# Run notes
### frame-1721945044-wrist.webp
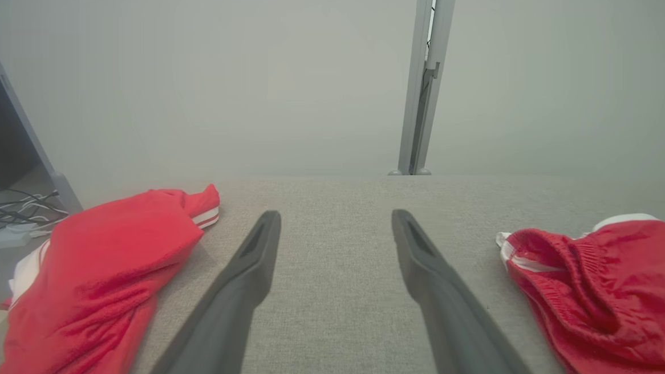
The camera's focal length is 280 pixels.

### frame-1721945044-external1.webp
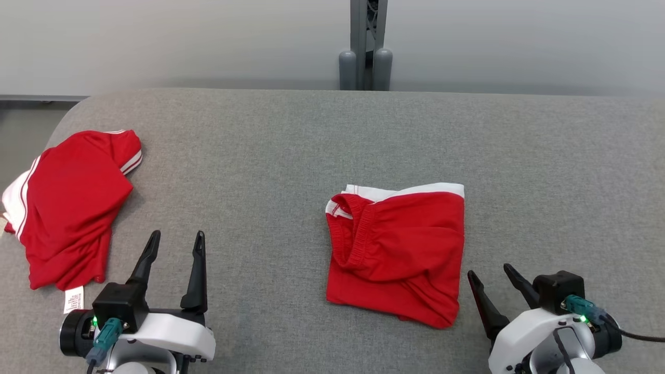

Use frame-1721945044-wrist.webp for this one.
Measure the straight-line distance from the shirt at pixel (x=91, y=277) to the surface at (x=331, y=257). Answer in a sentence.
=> A string stretched from the shirt at pixel (x=91, y=277) to the surface at (x=331, y=257) would measure 19.6 centimeters.
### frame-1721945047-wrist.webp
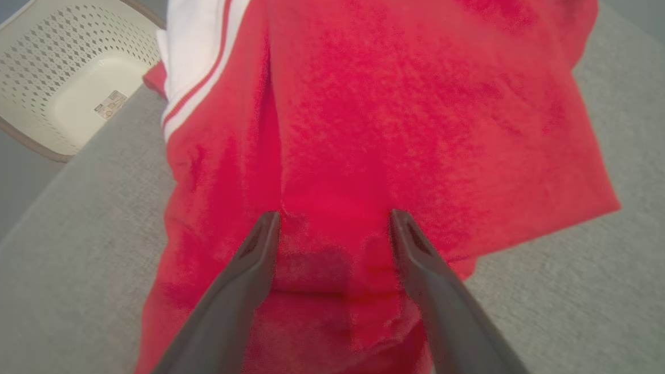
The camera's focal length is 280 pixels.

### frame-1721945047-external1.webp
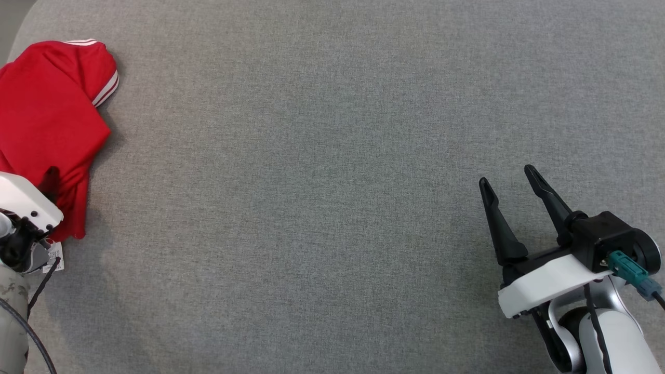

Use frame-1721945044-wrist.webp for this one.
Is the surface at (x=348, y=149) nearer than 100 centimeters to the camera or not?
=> Yes.
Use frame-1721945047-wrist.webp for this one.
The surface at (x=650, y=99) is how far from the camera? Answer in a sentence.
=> The camera sees the surface at (x=650, y=99) at a depth of 15.3 centimeters.
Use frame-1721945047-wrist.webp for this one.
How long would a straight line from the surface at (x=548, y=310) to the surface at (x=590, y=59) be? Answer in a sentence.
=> Measured in 3D, the distance from the surface at (x=548, y=310) to the surface at (x=590, y=59) is 14.9 centimeters.
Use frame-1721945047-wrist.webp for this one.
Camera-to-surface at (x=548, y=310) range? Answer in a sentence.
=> The surface at (x=548, y=310) appears at a camera distance of 10.4 centimeters.
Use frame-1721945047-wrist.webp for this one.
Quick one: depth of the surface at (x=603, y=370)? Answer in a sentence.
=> Seen from the camera, the surface at (x=603, y=370) lies at a depth of 9.9 centimeters.
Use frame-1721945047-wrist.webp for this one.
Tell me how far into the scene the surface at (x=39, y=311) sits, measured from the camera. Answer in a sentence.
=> The picture puts the surface at (x=39, y=311) at a depth of 9.8 centimeters.
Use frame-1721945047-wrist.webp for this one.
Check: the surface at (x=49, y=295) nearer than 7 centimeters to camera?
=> No.
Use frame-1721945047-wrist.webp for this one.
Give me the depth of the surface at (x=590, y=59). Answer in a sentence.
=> The estimated depth of the surface at (x=590, y=59) from the camera is 15.5 centimeters.
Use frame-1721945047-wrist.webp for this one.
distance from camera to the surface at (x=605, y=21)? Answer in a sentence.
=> Seen from the camera, the surface at (x=605, y=21) lies at a depth of 17.3 centimeters.
